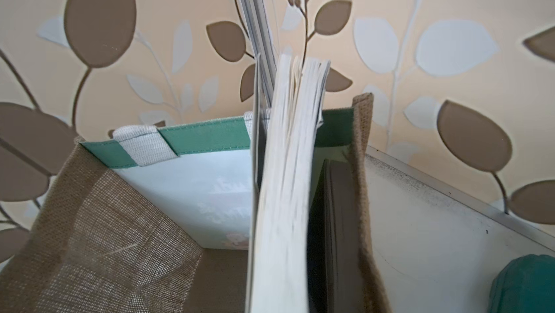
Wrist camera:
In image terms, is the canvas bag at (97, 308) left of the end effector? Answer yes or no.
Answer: yes
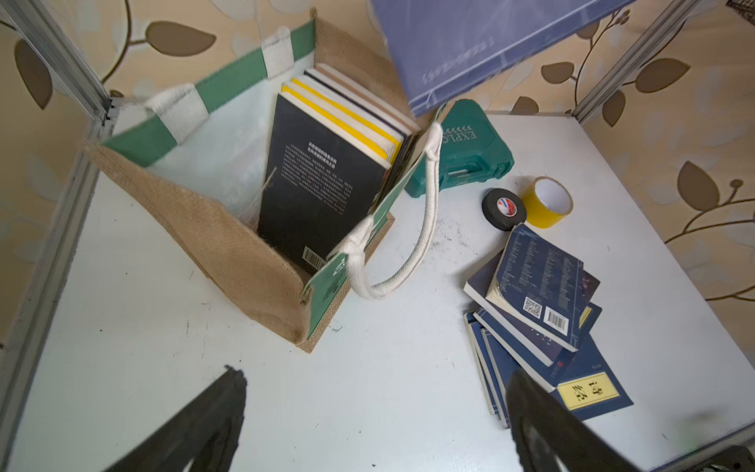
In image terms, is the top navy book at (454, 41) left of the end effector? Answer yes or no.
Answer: no
